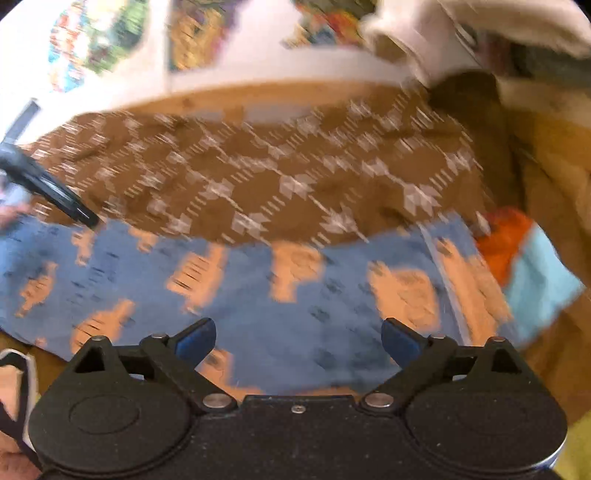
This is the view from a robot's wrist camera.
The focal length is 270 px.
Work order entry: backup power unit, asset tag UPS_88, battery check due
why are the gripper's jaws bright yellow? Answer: They aren't, they're black with dark blue parts.
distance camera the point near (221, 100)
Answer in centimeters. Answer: 51.4
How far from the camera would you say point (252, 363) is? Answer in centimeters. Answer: 17.2
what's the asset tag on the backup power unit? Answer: The asset tag is UPS_88.
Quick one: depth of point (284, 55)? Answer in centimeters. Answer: 50.7
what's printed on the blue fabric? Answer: Orange cartoon animals, possibly cats
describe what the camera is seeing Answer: A black two-fingered gripper faces a brown patterned fabric and a blue printed one, with colorful pictures or prints on the pale surface behind them.
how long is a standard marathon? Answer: A standard marathon is about 42.2 km long.
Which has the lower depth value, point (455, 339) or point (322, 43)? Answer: point (455, 339)
